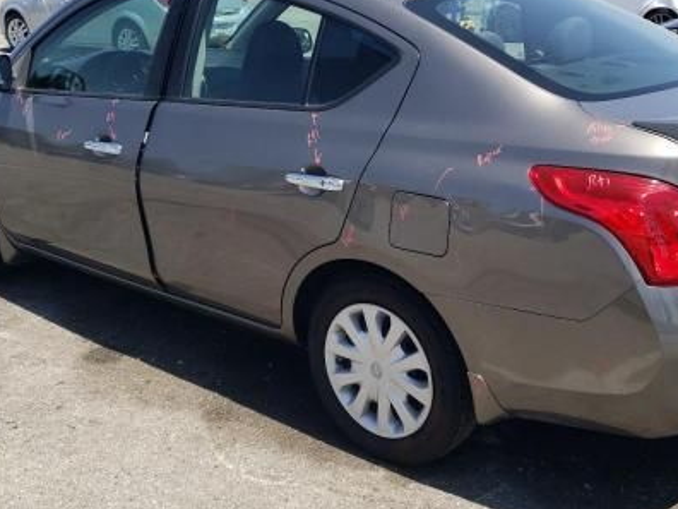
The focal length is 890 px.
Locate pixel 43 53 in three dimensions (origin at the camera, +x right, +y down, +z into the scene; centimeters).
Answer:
(-139, -94, 425)

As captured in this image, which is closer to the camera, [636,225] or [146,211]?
[636,225]

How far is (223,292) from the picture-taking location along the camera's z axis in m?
3.47

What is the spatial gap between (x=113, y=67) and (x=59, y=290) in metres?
1.43

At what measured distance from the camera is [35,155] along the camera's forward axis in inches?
163

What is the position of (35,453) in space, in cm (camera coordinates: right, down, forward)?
(-108, 70, 326)

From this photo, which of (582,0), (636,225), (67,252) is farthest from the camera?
(67,252)

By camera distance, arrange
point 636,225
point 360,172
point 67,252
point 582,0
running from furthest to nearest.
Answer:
1. point 67,252
2. point 582,0
3. point 360,172
4. point 636,225

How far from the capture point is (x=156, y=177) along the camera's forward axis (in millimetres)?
3530

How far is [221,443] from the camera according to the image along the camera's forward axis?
3.29 meters

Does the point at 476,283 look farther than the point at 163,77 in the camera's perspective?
No

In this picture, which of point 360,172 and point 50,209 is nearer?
point 360,172

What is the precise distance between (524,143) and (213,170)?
4.13 ft

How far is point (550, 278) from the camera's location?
246 cm

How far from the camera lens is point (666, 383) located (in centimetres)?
239

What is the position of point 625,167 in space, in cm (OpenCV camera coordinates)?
(78, -24, 236)

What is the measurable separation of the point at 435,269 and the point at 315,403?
112 centimetres

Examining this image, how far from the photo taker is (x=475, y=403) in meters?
2.78

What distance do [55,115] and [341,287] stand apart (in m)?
1.80

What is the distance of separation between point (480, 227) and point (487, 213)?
45 mm

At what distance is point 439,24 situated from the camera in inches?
114

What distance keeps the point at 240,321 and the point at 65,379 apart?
87 centimetres

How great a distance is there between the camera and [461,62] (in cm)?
276
